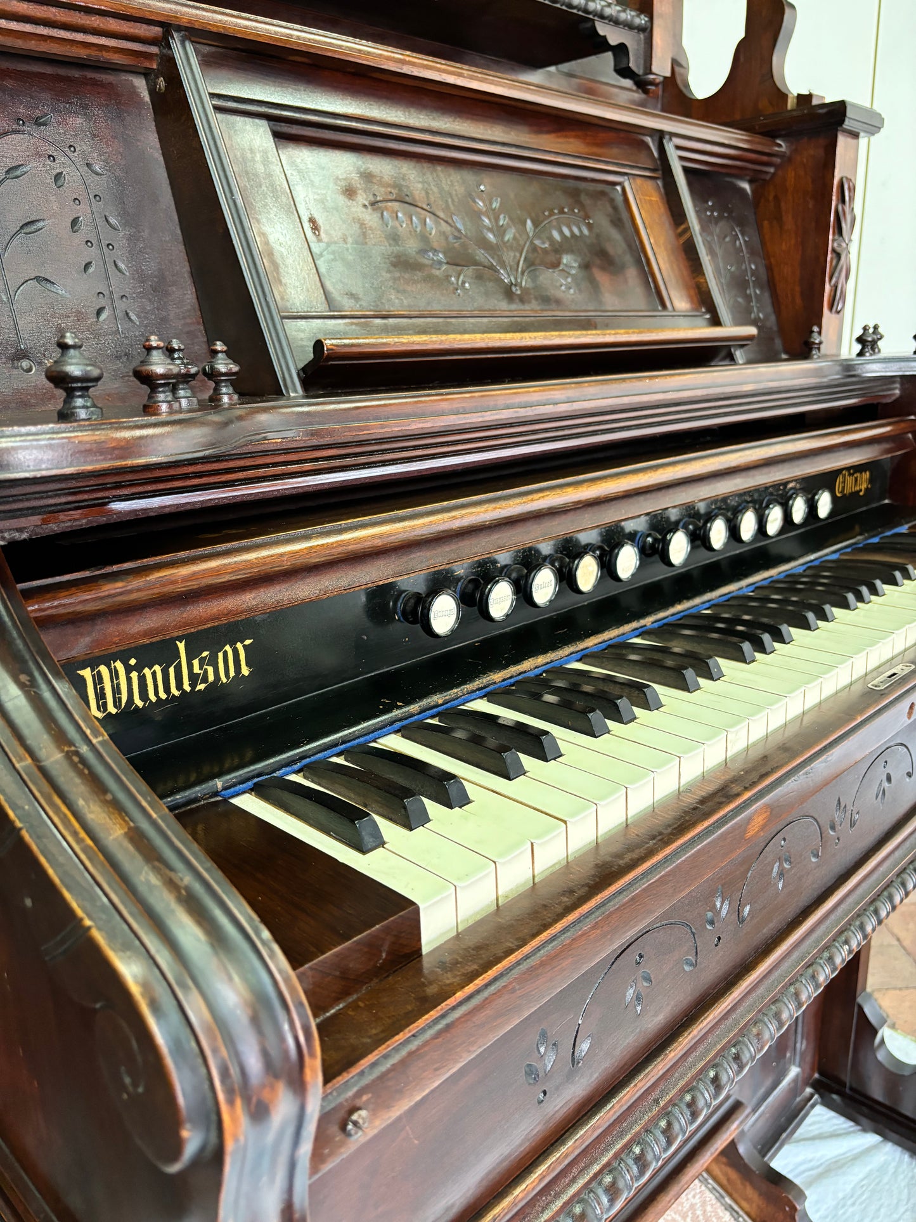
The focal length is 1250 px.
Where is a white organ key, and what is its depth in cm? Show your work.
Location: (375, 869)
Opposite edges: (241, 793), (456, 918)
Size in pixels = sqrt((456 - 241)^2 + (918 - 793)^2) = 249 px
Actual size: about 12.2 cm
Depth = focal length * actual size / size in pixels = 1250 * 12.2 / 249 = 61.2 cm
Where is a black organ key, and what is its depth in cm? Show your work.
Location: (370, 792)
Opposite edges: (305, 765), (429, 818)
Size in pixels = sqrt((429 - 305)^2 + (818 - 765)^2) = 135 px
Actual size: about 7.2 cm
Depth = focal length * actual size / size in pixels = 1250 * 7.2 / 135 = 66.7 cm
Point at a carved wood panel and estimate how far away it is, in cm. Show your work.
Location: (438, 209)
Opposite edges: (204, 139), (688, 275)
Size in pixels = sqrt((688 - 204)^2 + (275 - 139)^2) = 503 px
Actual size: about 36.4 cm
Depth = focal length * actual size / size in pixels = 1250 * 36.4 / 503 = 90.5 cm
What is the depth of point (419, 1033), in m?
0.572
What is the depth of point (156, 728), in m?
0.686
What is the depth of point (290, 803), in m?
0.671
